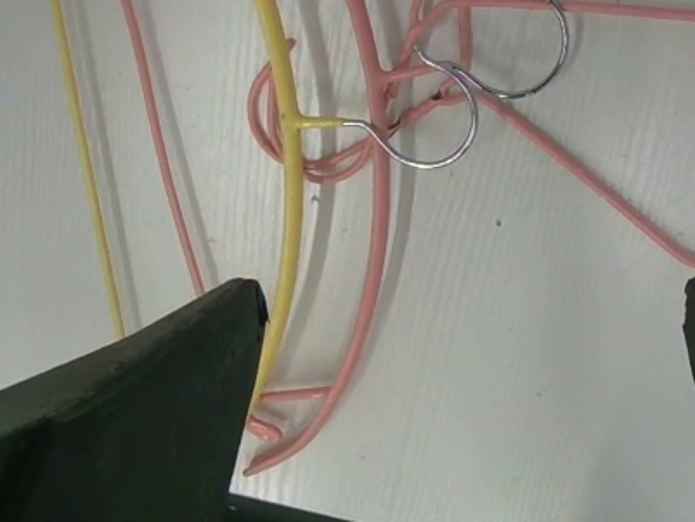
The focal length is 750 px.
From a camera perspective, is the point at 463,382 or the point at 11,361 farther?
the point at 11,361

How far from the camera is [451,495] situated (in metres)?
0.41

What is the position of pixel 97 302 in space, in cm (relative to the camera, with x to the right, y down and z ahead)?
(-12.9, 2.1, 42.6)

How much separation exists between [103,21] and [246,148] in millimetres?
88

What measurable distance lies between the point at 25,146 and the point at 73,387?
0.34 m

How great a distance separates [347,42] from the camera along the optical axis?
34.1cm

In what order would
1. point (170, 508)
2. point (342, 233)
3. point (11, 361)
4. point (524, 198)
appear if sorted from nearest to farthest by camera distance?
point (170, 508)
point (524, 198)
point (342, 233)
point (11, 361)

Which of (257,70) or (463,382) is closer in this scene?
(257,70)

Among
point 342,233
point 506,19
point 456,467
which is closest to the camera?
point 506,19

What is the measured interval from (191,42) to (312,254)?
0.12 m

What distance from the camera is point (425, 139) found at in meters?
0.35

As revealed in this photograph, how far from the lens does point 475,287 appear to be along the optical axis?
1.202 feet

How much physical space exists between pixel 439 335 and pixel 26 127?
0.755 ft

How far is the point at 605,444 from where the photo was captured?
379 millimetres

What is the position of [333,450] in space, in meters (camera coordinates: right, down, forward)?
(-0.005, 0.102, 0.423)

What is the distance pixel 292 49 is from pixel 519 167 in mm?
118

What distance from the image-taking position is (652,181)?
0.33m

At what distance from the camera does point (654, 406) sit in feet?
1.20

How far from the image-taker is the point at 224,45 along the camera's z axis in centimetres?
35.7

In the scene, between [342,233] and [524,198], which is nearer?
[524,198]

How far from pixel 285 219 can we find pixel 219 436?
0.23 metres

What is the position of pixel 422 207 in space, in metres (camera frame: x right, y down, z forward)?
(0.037, -0.026, 0.359)

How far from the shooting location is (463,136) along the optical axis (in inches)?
13.43
